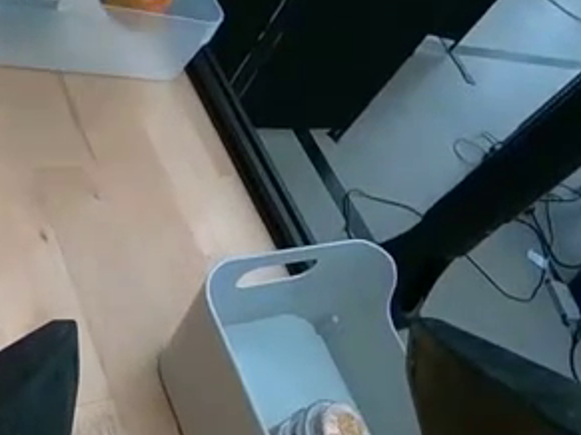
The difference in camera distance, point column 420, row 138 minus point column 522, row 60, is -1.01 m.
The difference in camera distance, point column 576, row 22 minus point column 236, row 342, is 3.87 m.
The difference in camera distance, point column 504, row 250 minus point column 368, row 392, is 1.92 m.
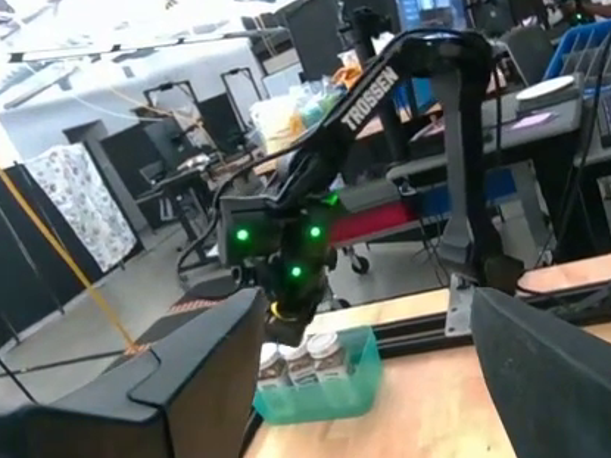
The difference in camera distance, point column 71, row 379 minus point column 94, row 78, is -1.71 m.
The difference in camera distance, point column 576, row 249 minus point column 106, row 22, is -3.92 m.
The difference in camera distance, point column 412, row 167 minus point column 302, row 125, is -1.15 m.
